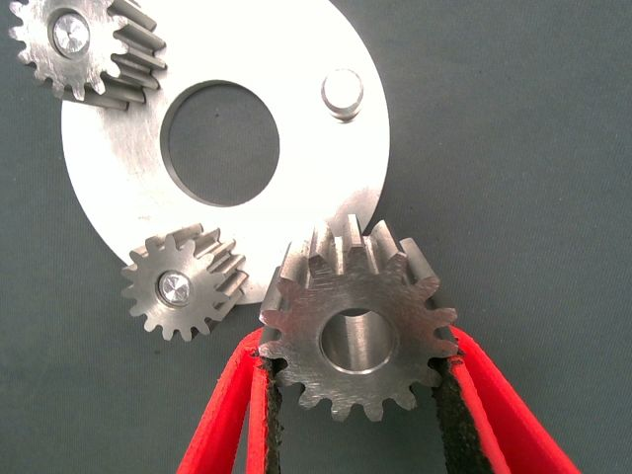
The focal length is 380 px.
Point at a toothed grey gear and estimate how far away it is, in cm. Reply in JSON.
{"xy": [358, 318], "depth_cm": 9.7}
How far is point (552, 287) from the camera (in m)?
0.161
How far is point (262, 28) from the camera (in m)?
0.140
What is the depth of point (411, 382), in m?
0.080
